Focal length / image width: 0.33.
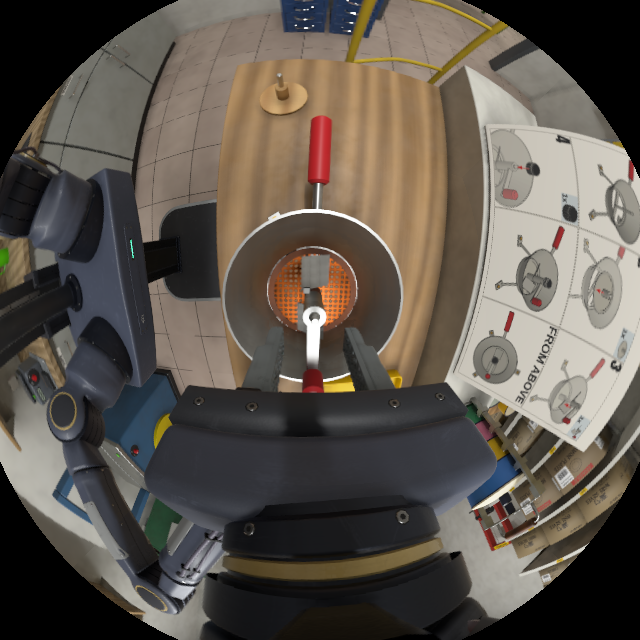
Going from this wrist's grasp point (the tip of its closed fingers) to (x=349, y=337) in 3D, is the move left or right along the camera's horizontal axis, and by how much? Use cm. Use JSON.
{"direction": "right", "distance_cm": 2.5}

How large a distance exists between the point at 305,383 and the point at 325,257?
0.150 m

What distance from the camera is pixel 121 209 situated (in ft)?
0.715

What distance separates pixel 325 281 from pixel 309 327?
0.250 feet

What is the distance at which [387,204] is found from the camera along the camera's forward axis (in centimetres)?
29.4

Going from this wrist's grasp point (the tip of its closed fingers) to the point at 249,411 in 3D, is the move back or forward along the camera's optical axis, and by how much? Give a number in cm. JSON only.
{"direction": "back", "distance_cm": 10.0}

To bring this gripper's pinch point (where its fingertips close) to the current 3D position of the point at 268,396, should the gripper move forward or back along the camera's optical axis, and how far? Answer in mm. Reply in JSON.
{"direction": "back", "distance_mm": 92}

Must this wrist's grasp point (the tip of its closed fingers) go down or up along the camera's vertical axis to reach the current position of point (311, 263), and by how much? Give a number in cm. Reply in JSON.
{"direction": "up", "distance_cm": 8.0}

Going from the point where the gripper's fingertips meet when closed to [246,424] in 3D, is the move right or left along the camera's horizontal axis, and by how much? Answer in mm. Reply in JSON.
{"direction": "left", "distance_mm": 18}

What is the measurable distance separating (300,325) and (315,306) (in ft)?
0.310

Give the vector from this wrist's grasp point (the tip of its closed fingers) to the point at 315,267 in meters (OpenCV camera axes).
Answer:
(-0.001, -0.077, 0.083)

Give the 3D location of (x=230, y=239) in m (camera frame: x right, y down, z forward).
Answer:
(-0.144, -0.130, 0.302)

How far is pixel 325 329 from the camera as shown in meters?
0.304

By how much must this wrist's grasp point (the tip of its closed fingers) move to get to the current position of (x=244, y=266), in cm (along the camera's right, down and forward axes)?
(-7.9, -7.4, 5.6)

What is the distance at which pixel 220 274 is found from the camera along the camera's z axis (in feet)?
1.060

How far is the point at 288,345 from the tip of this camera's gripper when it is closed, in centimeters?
12.8

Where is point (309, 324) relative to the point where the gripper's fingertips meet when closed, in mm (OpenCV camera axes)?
(-5, -10, 43)

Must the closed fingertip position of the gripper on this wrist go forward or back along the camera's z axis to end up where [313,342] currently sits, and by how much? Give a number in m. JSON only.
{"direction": "forward", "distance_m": 0.063}

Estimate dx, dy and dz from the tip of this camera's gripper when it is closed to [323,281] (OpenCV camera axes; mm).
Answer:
(9, -63, 100)

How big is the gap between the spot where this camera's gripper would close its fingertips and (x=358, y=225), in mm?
123
